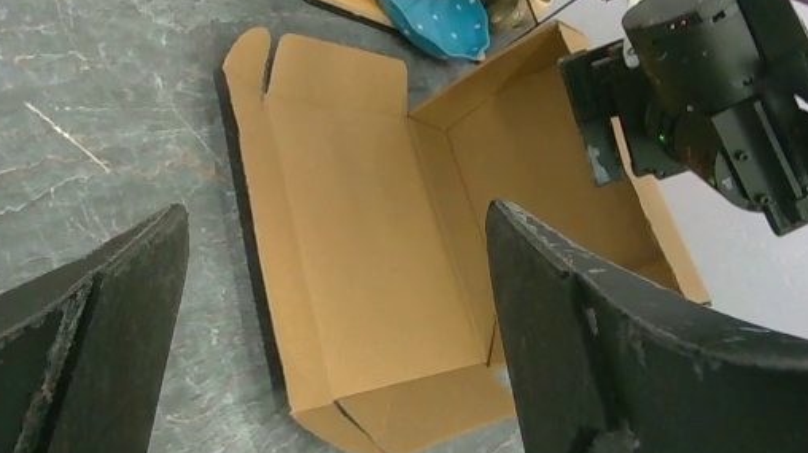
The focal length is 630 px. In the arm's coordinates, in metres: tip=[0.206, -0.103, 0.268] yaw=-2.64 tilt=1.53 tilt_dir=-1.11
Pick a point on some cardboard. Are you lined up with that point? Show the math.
Cardboard: pixel (371, 193)
Where the gripper would land if lowered vertically: (18, 416)
Offset right in the image ≈ 0.242 m
Offset up in the image ≈ 0.223 m
Image right, in the arm's axes = (cos(yaw), sin(yaw)) = (cos(-2.64), sin(-2.64)) = (-0.877, -0.481)
Image up, in the arm's axes = (-sin(yaw), cos(yaw)) = (0.481, -0.877)
Move = offset right × image right + offset up × image up = 0.242 × (-0.877, -0.481) + 0.223 × (0.481, -0.877) = (-0.105, -0.312) m
Target = tip + move = (0.206, -0.103) + (-0.105, -0.312) = (0.101, -0.415) m
Length of the move = √((-0.105)² + (-0.312)²) = 0.329 m
Lined up (within 0.02 m)? 0.329 ≥ 0.02, so no
